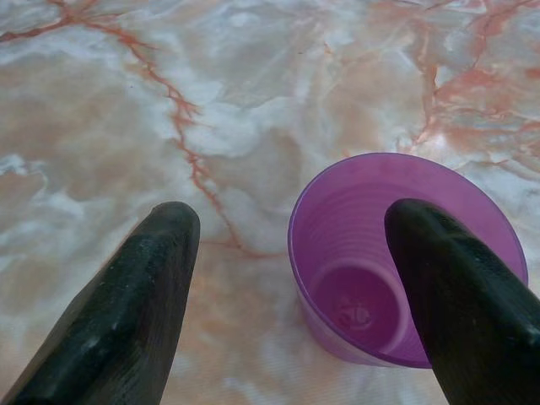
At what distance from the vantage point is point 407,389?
161 mm

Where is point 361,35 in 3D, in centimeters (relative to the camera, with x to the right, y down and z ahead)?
(8.3, -15.6, 31.5)

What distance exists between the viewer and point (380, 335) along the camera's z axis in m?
0.173

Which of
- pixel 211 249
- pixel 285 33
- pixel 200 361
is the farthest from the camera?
pixel 285 33

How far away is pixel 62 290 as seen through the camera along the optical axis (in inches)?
7.57

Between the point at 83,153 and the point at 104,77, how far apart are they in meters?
0.088

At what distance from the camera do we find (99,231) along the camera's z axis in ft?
0.696

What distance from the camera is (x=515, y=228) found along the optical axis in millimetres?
204

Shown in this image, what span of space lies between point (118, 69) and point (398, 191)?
274 mm

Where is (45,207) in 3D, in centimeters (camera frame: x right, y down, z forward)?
(-14.7, 0.1, 22.3)

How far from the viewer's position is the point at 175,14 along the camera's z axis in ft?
1.136

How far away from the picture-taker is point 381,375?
16.4cm

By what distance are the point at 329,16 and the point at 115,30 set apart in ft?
0.692

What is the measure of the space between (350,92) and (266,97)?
0.221 feet

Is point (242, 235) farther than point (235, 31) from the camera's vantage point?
No

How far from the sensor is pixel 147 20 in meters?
0.342

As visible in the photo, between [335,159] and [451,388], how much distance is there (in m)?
0.178

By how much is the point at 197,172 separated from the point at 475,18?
306 mm

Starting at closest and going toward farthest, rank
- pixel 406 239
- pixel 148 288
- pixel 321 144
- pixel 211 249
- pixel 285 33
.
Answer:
pixel 148 288, pixel 406 239, pixel 211 249, pixel 321 144, pixel 285 33

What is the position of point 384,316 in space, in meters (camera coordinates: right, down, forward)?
(0.058, 0.058, 0.177)

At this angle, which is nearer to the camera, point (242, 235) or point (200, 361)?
point (200, 361)

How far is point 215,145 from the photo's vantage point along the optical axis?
0.811 ft

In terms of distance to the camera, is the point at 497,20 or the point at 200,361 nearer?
the point at 200,361
